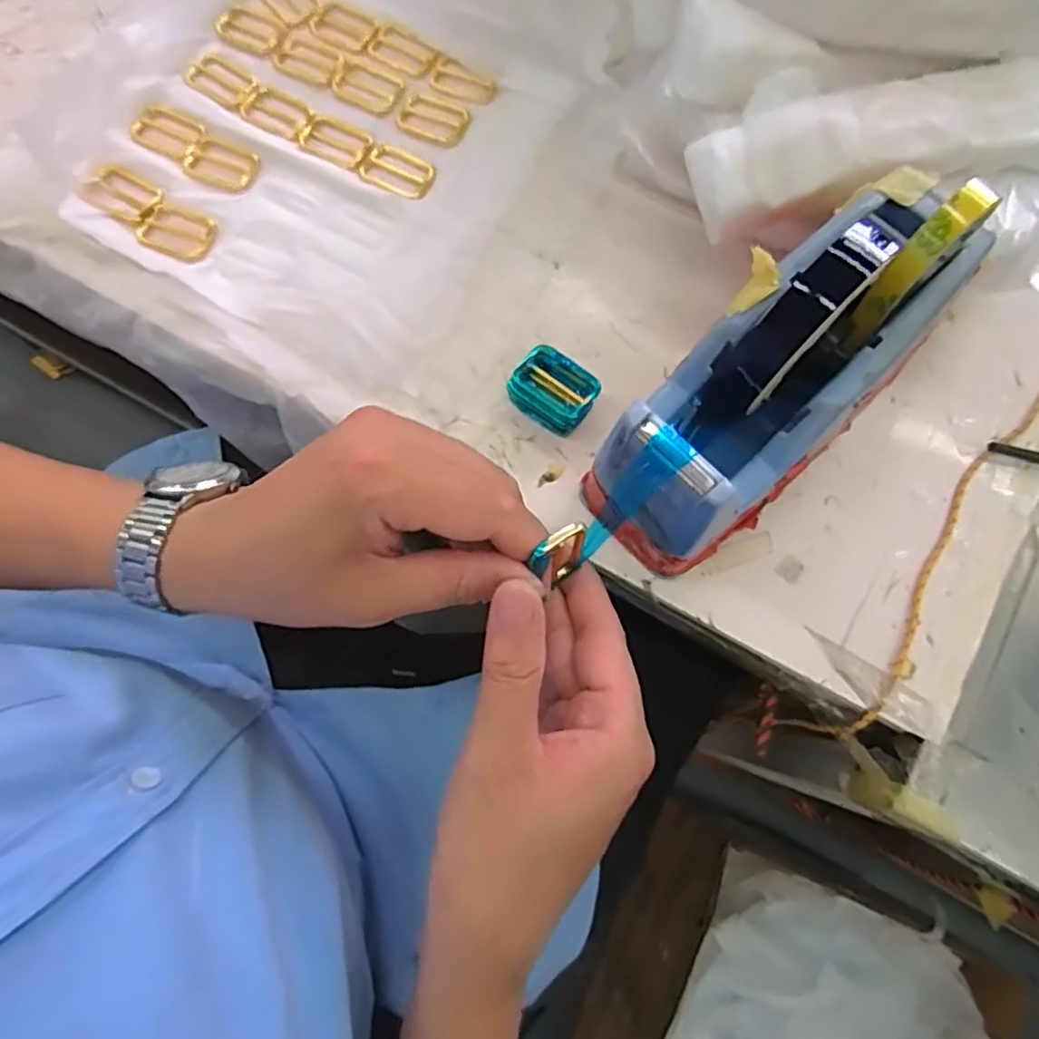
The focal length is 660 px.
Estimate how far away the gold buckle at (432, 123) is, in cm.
43.2
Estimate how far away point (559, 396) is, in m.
0.356
